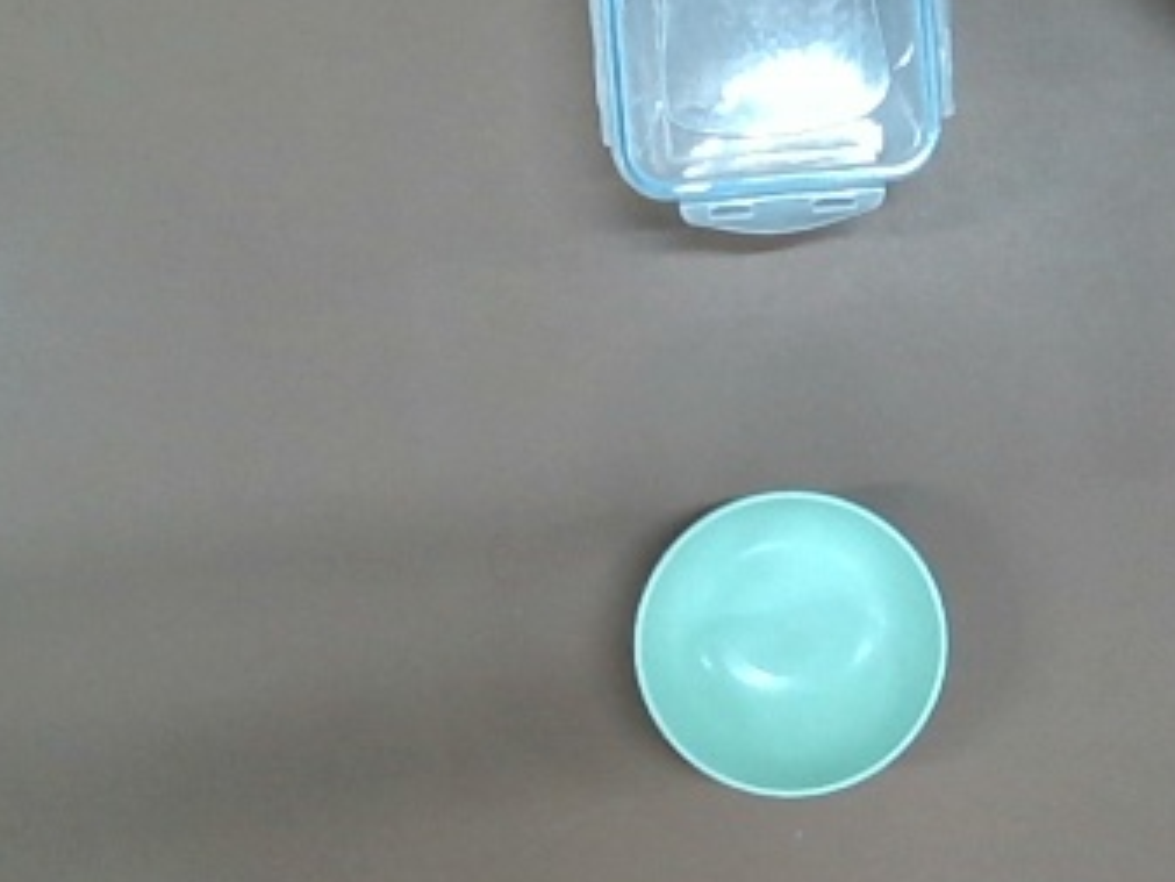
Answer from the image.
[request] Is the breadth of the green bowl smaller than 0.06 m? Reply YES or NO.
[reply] NO
